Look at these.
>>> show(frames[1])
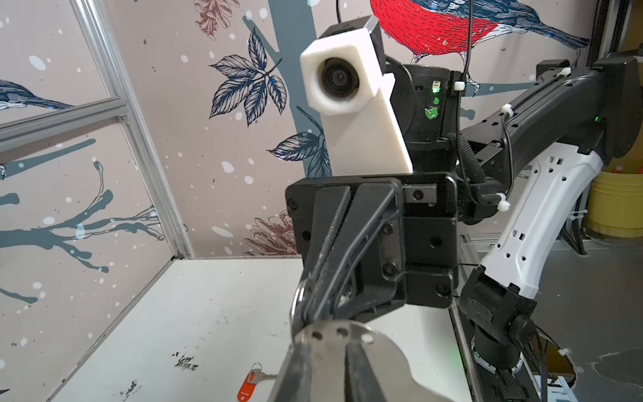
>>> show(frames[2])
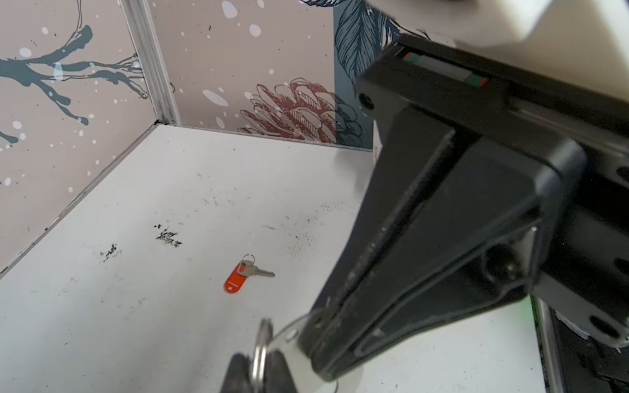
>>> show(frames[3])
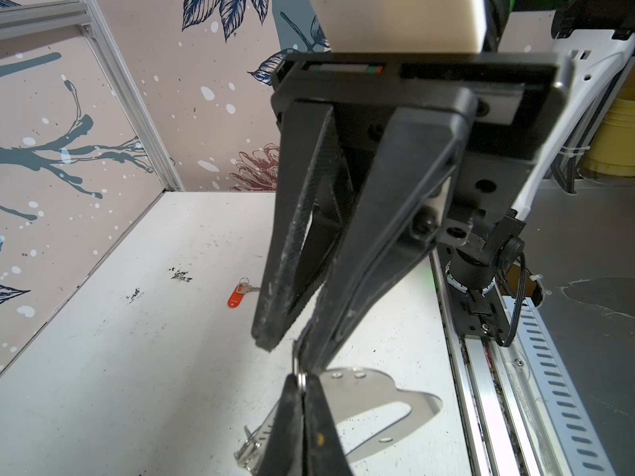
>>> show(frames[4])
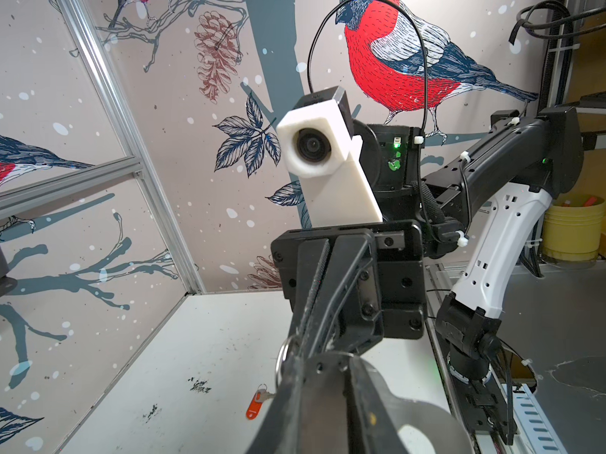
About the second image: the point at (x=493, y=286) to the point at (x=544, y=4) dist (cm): 9.3
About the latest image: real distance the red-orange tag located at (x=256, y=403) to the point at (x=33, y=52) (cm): 80.2
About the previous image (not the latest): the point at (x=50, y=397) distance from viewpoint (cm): 39.1
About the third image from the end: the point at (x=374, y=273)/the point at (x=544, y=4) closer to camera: point at (x=544, y=4)
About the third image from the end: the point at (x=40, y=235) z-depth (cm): 59.8
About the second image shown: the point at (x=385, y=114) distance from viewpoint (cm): 14.2
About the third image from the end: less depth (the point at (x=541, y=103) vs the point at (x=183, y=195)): point at (x=541, y=103)
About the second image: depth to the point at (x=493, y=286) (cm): 13.5
